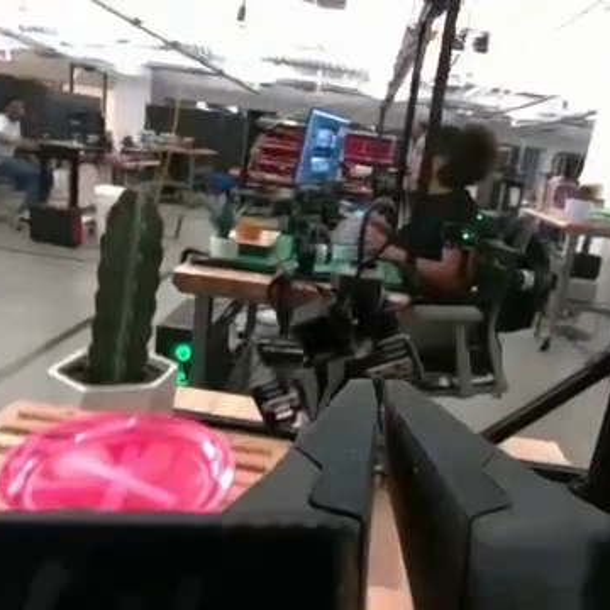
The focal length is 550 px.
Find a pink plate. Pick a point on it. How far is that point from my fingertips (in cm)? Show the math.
Where the fingertips would meet: pixel (384, 405), depth ≈ 11.0 cm
Pink plate: pixel (114, 463), depth ≈ 41.6 cm
Ahead = object depth - fingertip depth = 41.6 - 11.0 = 30.6 cm
Right of the fingertips ≈ -17.7 cm
Down from the fingertips ≈ 9.8 cm
Distance = √(ahead² + right² + down²) = √(30.6² + (-17.7)² + 9.8²) = 36.7 cm
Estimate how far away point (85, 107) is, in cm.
536.5
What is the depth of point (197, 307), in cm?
199.8
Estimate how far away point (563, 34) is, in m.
4.83
